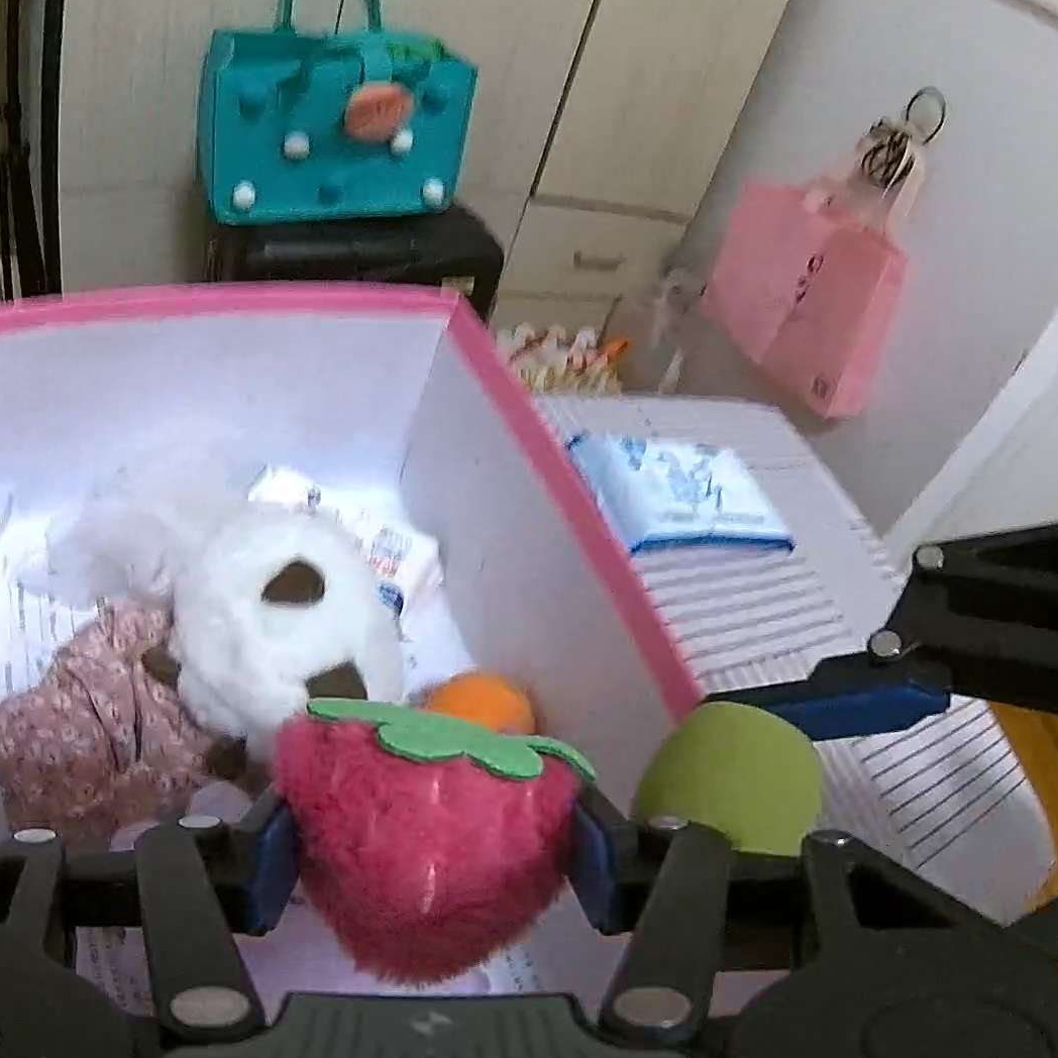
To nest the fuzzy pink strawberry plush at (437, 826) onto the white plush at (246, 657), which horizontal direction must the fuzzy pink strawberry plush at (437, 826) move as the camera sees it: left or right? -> left
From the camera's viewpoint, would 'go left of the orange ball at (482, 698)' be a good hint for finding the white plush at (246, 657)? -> yes
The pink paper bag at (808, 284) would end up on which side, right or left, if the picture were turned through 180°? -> left
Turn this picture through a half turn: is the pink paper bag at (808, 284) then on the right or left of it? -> left
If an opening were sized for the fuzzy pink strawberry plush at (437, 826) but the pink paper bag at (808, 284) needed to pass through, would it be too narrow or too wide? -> too narrow
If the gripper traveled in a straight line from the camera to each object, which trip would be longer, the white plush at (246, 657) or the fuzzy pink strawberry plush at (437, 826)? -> the white plush
